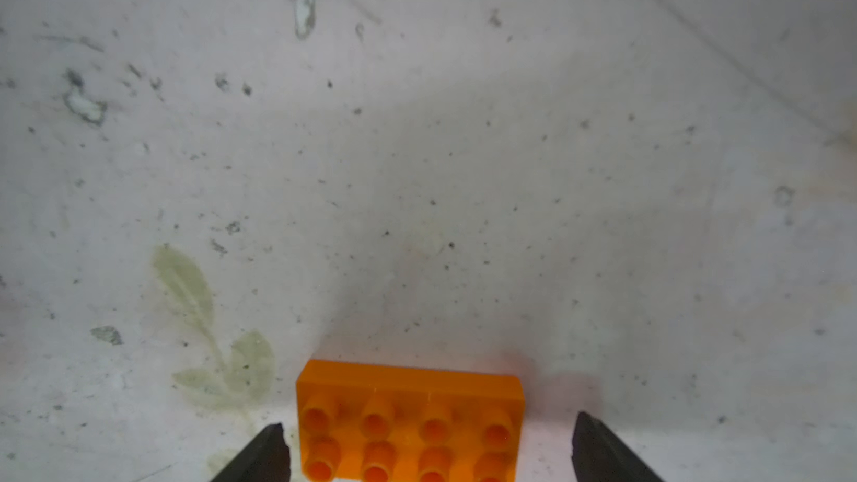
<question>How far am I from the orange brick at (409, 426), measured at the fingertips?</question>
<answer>About 7 millimeters</answer>
